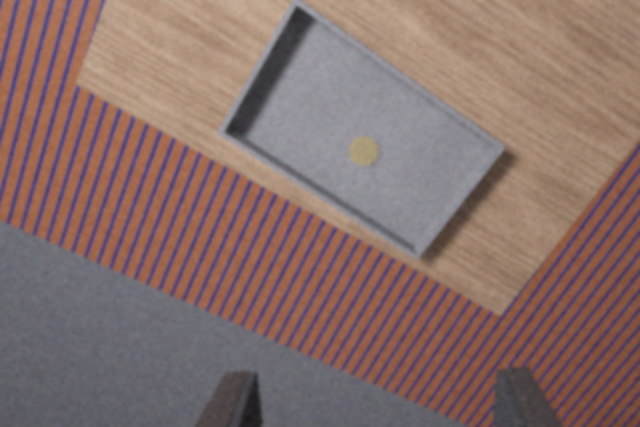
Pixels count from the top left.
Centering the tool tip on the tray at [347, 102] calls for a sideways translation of 22 mm to the left.
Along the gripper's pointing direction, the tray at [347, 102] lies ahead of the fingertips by 286 mm.
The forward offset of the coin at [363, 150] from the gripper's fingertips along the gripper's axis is 283 mm.
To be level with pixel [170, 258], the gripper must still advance 296 mm.
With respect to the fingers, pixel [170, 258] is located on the left.
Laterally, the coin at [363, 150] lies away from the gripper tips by 9 mm to the left.
